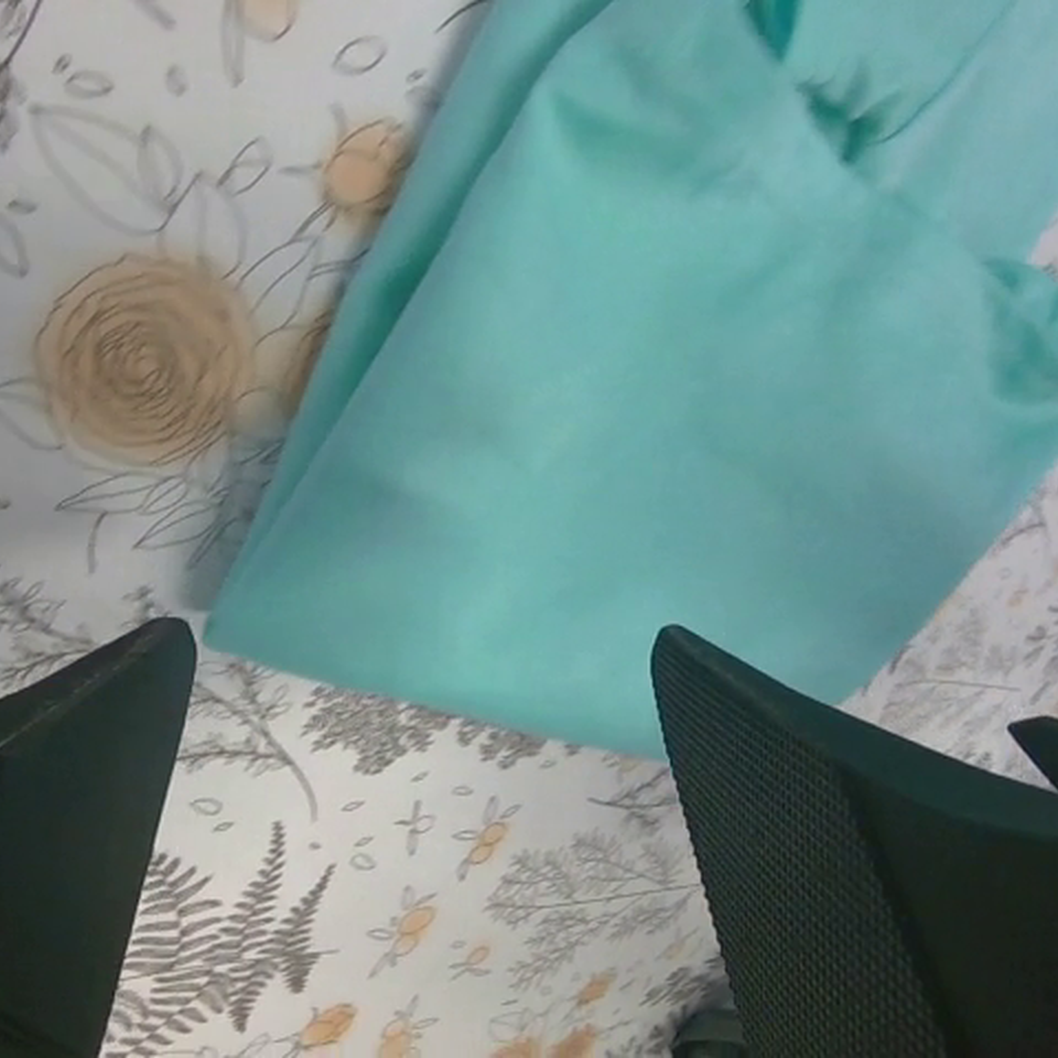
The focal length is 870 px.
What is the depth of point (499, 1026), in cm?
33.1
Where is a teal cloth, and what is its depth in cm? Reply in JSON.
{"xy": [657, 373], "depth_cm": 20.3}
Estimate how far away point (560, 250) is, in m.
0.175
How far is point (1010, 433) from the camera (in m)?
0.270
